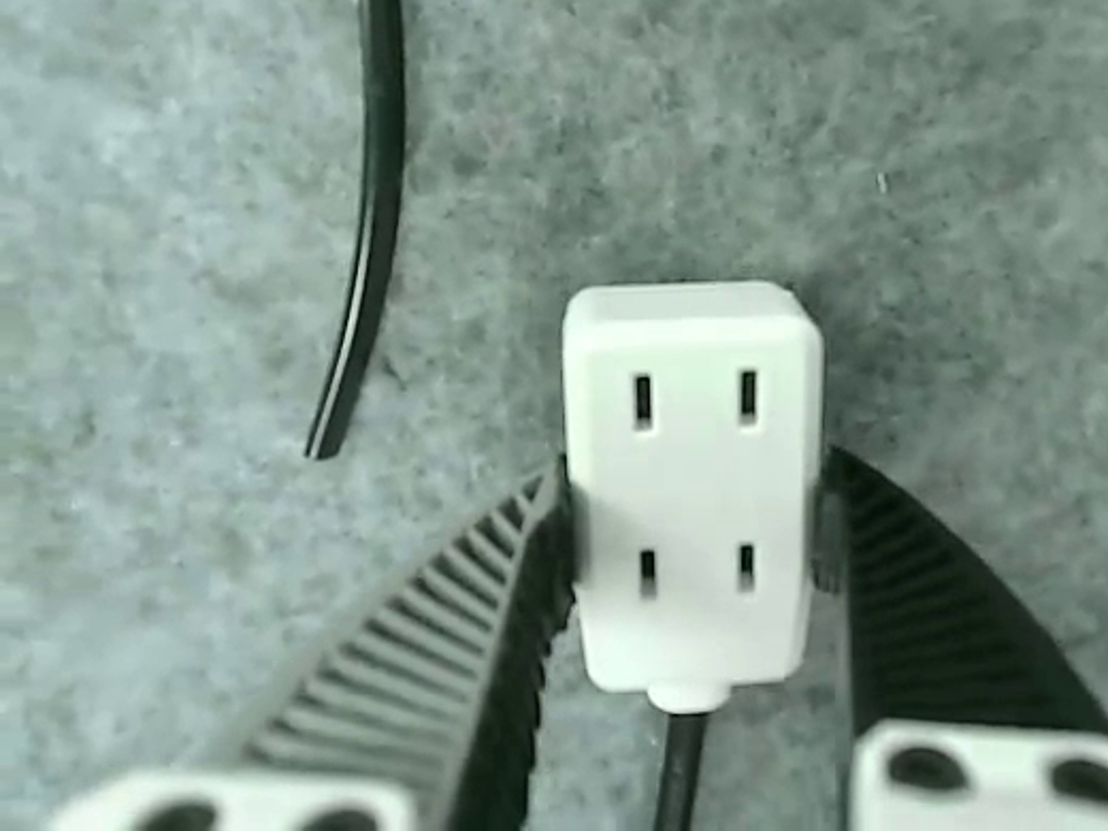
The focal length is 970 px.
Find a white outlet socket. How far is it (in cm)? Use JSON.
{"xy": [695, 427], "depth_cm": 10.4}
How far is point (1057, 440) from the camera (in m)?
0.125
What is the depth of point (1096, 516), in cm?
12.8
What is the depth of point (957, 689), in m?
0.082
